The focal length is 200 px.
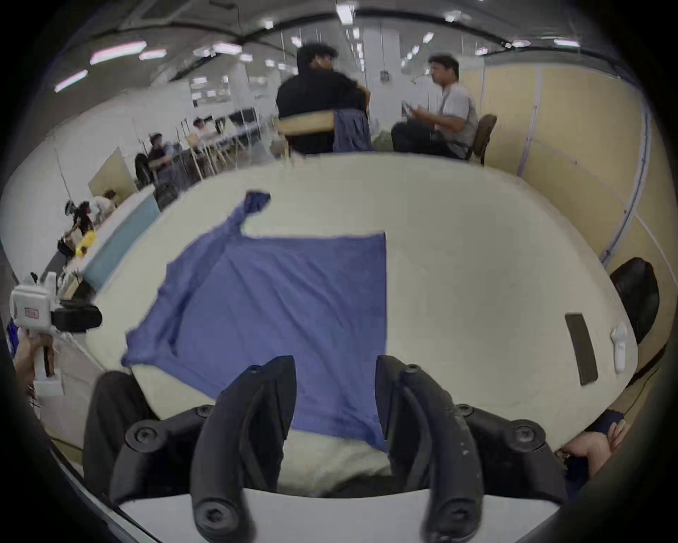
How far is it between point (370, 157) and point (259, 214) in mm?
624

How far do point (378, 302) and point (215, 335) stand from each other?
290 millimetres

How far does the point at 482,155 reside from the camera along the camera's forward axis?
100.2cm

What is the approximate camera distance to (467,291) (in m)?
0.315

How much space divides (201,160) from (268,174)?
11.701 ft

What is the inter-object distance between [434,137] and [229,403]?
4.936ft

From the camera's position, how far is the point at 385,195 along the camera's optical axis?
570mm

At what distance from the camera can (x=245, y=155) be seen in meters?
3.854

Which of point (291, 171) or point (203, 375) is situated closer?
point (203, 375)

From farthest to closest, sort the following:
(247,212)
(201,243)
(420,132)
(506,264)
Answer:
(420,132), (247,212), (201,243), (506,264)

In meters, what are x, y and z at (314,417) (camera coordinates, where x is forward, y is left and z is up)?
(0.211, 0.031, -0.185)

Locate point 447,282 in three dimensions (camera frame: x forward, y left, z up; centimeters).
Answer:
(33.2, -19.7, -2.0)

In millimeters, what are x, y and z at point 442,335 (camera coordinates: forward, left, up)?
(268, -157, -96)

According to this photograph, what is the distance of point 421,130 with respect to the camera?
1.053m

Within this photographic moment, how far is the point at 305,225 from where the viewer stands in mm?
497

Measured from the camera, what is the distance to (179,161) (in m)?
3.001

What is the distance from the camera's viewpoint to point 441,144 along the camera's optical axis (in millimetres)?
1045

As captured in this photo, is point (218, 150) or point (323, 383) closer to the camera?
point (323, 383)

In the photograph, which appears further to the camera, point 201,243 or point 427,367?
point 201,243

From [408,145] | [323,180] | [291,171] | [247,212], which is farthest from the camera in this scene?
[408,145]

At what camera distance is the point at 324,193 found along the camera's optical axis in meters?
0.616

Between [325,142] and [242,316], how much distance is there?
3.562 feet

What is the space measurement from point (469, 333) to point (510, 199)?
64.0 cm
